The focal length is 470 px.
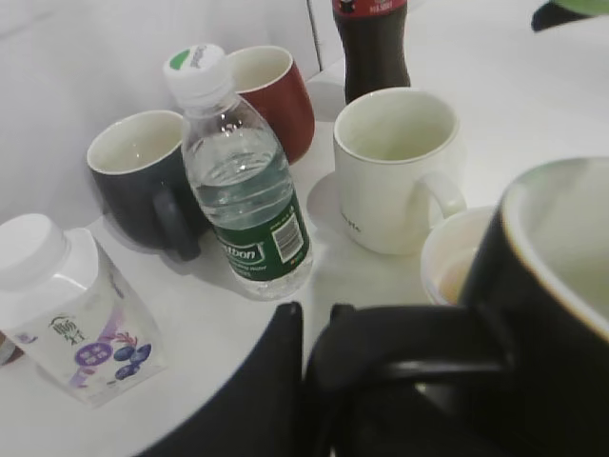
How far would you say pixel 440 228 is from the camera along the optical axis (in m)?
0.25

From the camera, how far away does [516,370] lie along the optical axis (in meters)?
0.07

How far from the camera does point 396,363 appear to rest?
0.235 feet

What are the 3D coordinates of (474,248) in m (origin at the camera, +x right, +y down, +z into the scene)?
(0.096, 0.021, 0.266)

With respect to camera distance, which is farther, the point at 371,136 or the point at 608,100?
the point at 608,100

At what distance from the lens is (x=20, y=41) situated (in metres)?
0.33

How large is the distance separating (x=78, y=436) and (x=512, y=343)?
297mm

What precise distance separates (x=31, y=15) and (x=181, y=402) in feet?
0.93

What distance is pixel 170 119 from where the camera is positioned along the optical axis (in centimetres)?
37.1

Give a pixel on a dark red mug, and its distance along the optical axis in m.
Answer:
[277, 95], 0.384 m

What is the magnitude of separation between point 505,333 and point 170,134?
34.0 cm

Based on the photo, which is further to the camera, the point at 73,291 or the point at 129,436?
the point at 129,436

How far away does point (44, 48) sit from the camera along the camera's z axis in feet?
1.13

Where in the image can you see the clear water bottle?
(242, 181)

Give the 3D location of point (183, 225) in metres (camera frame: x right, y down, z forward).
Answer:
(-0.084, 0.009, 0.325)

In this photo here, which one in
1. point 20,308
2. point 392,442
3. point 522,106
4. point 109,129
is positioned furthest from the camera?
point 522,106

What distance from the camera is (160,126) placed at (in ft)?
1.24

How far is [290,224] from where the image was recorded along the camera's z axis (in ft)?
0.95

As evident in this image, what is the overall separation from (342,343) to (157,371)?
0.26 meters
